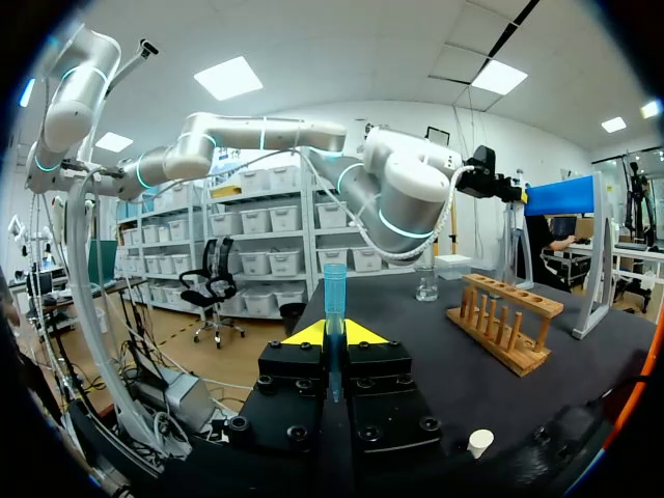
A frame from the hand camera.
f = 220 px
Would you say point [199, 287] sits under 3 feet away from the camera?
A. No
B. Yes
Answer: A
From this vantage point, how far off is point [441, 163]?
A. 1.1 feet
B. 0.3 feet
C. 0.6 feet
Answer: A
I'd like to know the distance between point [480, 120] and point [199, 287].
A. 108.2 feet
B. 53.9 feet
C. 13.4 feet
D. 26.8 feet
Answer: C
